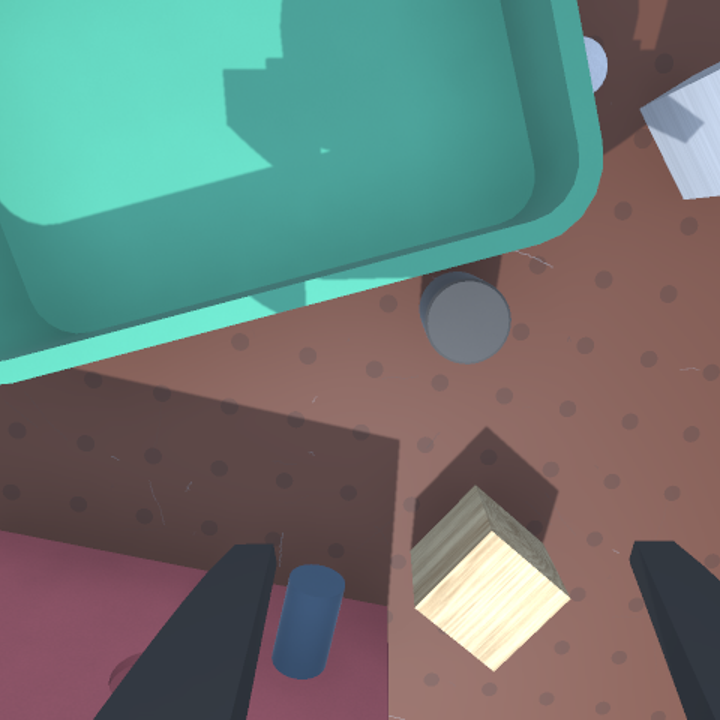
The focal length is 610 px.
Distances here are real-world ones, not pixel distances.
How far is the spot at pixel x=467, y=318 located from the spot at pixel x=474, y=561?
3.3 inches.
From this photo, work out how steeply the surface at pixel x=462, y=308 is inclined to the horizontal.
0°.
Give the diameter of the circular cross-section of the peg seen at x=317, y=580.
0.7 inches.
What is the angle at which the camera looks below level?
78°.
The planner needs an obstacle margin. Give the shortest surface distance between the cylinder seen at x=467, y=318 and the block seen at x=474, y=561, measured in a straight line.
2.3 inches.
